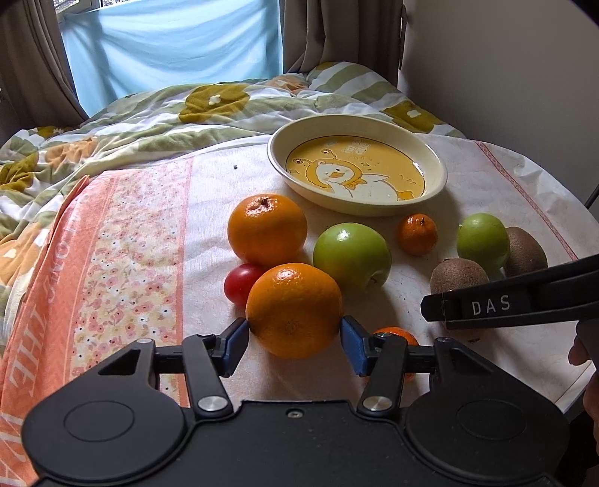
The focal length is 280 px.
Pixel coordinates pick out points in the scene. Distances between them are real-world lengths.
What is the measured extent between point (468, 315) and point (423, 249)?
4.82 inches

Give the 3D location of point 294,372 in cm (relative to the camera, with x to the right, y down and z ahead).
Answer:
(-0.1, 7.4, 17.3)

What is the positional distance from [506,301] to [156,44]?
65.08 inches

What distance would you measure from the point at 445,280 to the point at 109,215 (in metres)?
0.346

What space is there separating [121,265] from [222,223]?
0.109 meters

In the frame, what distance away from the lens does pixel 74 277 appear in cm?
21.7

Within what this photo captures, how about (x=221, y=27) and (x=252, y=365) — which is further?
(x=221, y=27)

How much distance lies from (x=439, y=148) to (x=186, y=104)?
2.907 ft

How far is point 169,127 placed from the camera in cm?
79.1

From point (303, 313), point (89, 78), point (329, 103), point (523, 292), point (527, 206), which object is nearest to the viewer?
point (523, 292)

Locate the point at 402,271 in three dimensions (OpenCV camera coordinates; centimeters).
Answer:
(9.0, 1.0, 22.5)

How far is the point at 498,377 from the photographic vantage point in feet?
0.201

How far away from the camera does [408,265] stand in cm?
22.8

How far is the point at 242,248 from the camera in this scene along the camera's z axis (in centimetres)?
19.8

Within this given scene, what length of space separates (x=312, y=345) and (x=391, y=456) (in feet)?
0.329

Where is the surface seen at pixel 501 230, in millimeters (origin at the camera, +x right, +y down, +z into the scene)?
(178, -25, 192)

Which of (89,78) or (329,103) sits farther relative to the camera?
(89,78)

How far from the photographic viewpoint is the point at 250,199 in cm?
20.7

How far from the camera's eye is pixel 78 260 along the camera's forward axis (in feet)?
0.759

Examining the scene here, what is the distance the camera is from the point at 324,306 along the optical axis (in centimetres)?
14.1

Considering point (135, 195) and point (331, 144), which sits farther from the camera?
point (331, 144)

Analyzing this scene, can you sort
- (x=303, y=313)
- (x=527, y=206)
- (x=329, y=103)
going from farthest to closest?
(x=329, y=103), (x=527, y=206), (x=303, y=313)

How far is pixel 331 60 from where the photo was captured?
103.4 centimetres
